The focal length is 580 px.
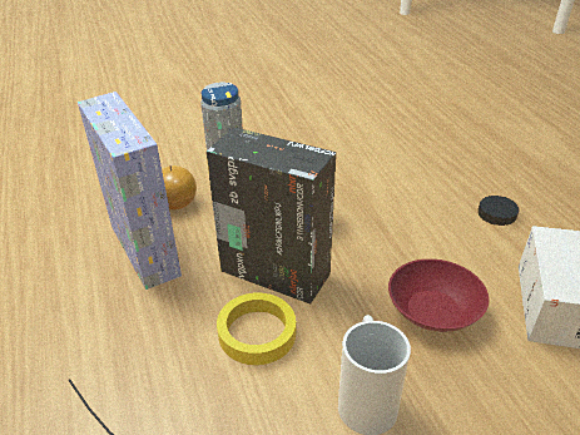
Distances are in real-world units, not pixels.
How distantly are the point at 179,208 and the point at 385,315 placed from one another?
377 mm

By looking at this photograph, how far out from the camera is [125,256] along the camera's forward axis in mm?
857

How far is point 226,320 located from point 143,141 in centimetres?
24.5

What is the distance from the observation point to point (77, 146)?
43.72 inches

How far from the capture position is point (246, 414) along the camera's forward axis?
2.118ft

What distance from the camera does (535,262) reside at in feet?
2.442

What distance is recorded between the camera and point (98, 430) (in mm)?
628

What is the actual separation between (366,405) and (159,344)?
28.1cm

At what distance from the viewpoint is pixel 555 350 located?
718 millimetres

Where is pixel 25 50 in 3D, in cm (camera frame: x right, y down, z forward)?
(-69.4, -43.7, 149.0)

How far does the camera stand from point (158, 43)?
1501 millimetres

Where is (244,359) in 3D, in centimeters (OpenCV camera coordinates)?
(-5.5, 17.3, 69.4)

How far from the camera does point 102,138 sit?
2.286 feet

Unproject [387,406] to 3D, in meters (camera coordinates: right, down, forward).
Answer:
(0.101, 0.196, 0.597)

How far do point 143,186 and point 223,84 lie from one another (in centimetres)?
38.8

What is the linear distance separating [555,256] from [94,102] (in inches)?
24.68

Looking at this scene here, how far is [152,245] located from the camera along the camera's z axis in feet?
2.504
